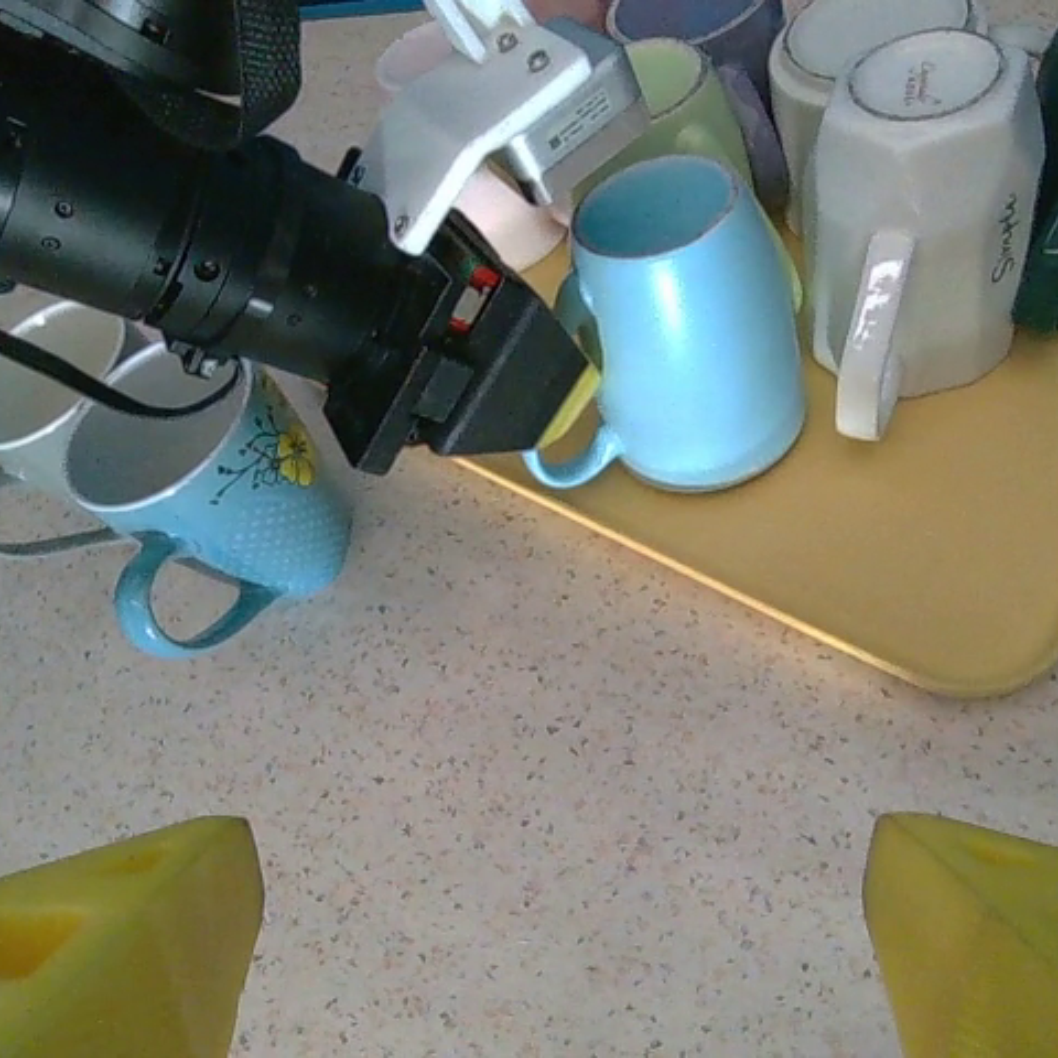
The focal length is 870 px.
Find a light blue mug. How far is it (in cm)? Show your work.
Location: (688, 331)
Endpoints: (662, 487), (673, 154)
Span in the image = sqrt((673 - 662)**2 + (487 - 154)**2) = 333 px
Physical span ~ 11.9 cm
Distance = focal length * physical span / span in the image = 870 * 11.9 / 333 = 31.1 cm
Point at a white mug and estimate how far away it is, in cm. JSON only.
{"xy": [920, 199], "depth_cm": 27.6}
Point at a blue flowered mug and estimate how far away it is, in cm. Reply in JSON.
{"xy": [214, 497], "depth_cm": 30.6}
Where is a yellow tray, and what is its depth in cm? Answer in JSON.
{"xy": [942, 552], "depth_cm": 30.8}
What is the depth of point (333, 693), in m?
0.358
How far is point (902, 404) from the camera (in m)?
0.343
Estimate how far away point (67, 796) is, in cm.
37.2
